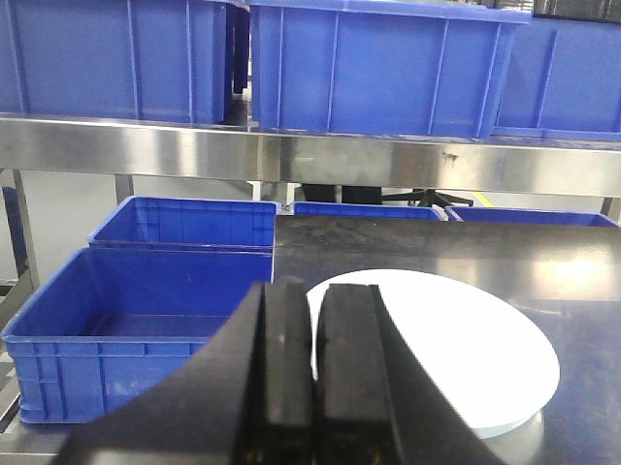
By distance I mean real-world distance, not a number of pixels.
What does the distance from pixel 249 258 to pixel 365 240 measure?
672 millimetres

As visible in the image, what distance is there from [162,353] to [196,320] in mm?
440

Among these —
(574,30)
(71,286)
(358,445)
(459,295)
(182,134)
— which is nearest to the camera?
(358,445)

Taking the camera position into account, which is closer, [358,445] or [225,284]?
[358,445]

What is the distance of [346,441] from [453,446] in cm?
1.6

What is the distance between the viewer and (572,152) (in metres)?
0.594

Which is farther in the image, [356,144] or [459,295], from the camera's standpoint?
[356,144]

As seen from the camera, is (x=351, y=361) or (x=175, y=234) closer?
(x=351, y=361)

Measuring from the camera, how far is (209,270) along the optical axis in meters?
1.228

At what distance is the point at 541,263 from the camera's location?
541mm

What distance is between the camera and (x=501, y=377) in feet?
1.104

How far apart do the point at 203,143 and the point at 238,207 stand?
2.655 ft

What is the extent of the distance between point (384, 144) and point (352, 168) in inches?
1.82

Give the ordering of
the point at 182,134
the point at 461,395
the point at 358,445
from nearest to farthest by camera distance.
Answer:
the point at 358,445, the point at 461,395, the point at 182,134

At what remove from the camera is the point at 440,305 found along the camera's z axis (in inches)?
16.09

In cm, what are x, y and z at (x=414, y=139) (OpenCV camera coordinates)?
(14.0, -8.6, 58.2)

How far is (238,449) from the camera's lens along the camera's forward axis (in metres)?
0.061

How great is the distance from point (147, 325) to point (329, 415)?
122.2 centimetres

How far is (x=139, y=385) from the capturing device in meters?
0.827

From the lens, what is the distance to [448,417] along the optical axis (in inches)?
2.88

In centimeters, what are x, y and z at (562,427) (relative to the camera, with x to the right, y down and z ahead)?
(16.5, 13.7, 30.3)

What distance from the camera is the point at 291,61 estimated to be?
0.594 m

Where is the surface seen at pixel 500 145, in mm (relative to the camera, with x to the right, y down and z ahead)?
(241, -77, 579)
